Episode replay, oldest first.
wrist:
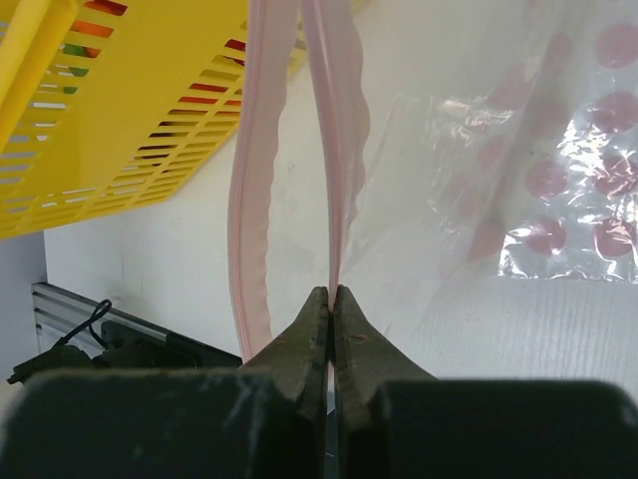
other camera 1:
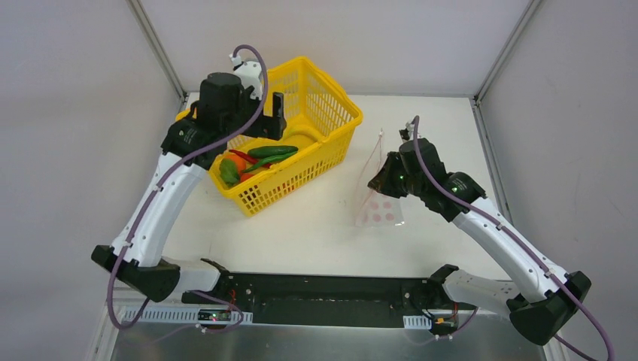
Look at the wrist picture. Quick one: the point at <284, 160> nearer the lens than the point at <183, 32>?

no

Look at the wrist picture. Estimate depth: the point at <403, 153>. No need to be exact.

35 cm

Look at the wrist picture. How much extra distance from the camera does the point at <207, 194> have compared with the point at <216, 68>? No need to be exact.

16 cm

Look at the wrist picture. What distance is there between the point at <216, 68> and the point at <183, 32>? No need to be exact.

6 cm

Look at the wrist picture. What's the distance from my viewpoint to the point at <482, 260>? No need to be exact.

33 cm

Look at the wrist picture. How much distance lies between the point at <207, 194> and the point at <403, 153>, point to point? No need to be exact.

23 cm

